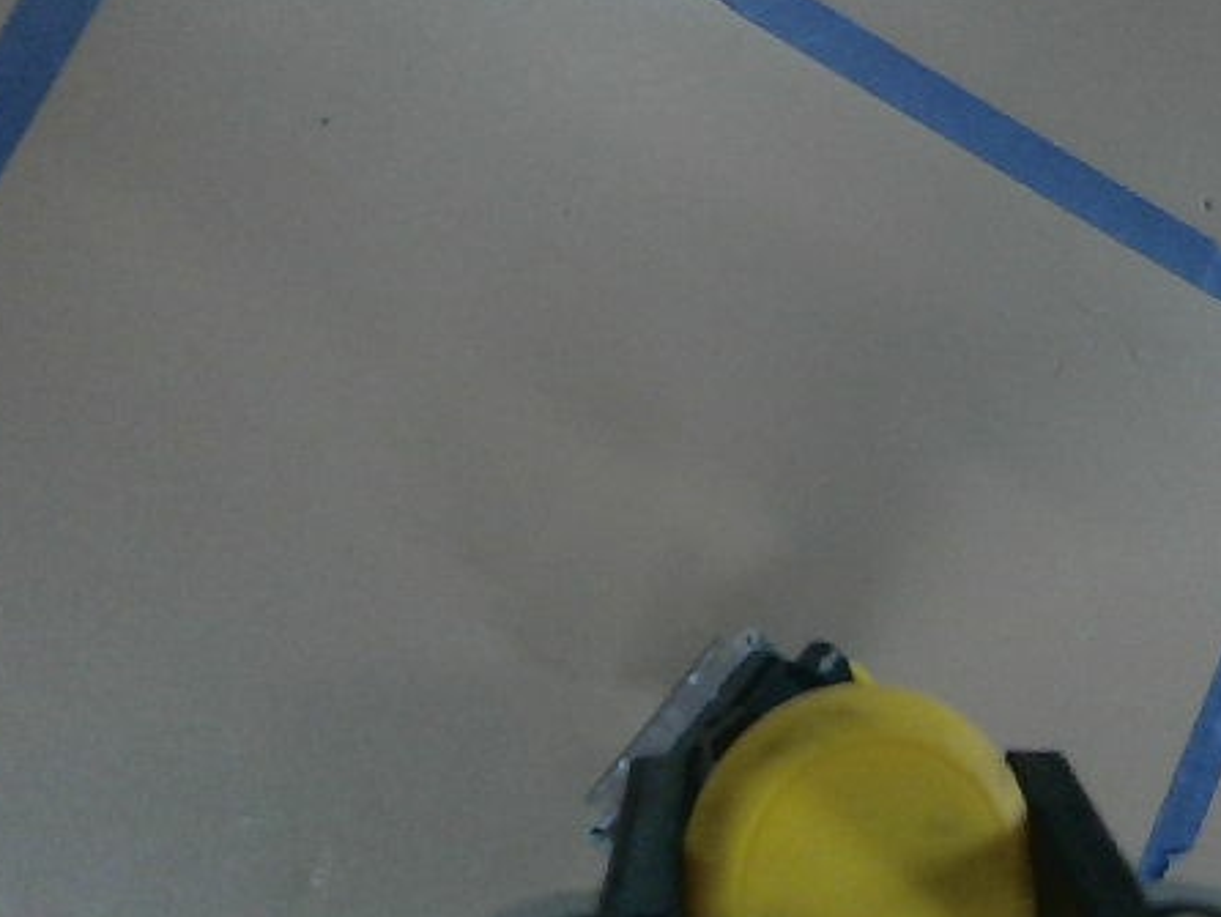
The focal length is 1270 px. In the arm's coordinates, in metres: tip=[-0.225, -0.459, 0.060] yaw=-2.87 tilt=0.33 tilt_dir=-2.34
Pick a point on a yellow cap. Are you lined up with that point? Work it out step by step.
Yellow cap: at (860, 882)
Where the gripper would land: (847, 839)
Error right in the image ≈ -0.007 m
Error up in the image ≈ 0.003 m
Image right, in the arm's axes = (cos(yaw), sin(yaw)) = (cos(-2.87), sin(-2.87)) = (-0.963, -0.268)
Image up, in the arm's axes = (-sin(yaw), cos(yaw)) = (0.268, -0.963)
Move = error right × image right + error up × image up = -0.007 × (-0.963, -0.268) + 0.003 × (0.268, -0.963) = (0.008, -0.001) m
Goal = tip + move = (-0.225, -0.459) + (0.008, -0.001) = (-0.217, -0.460) m
Length of the move = √(0.008² + (-0.001)²) = 0.008 m
Lined up (within 0.02 m)? 0.008 < 0.02, so yes
